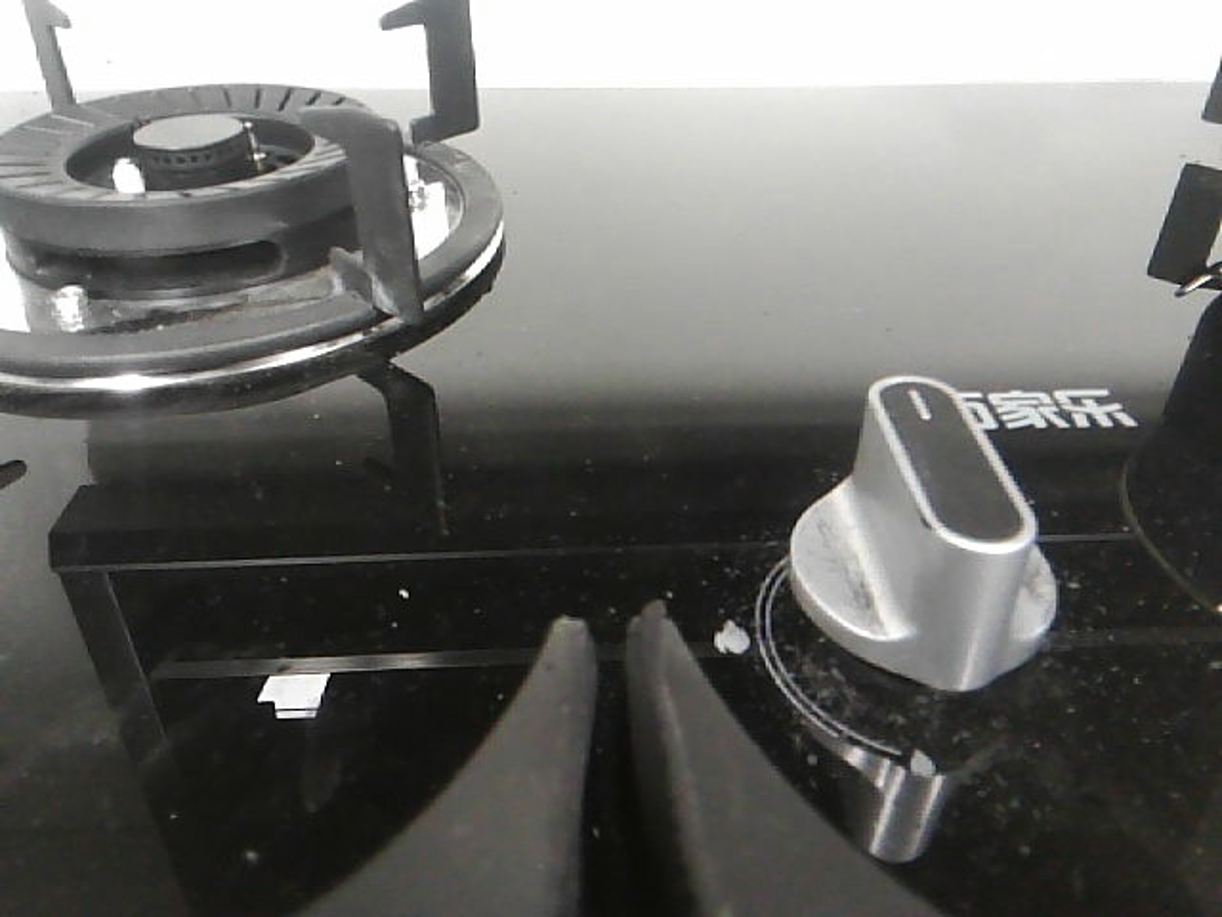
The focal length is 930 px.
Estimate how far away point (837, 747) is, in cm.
14.6
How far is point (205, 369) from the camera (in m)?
0.242
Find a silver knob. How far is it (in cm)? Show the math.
Position in the image: (919, 568)
Edge pixels: (875, 663), (992, 448)
Apparent size = sqrt((992 - 875)**2 + (663 - 448)**2) = 245 px
True size ~ 3.8 cm
Distance from the camera = focal length * true size / apparent size = 930 * 3.8 / 245 = 14.4 cm
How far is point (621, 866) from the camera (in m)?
0.083
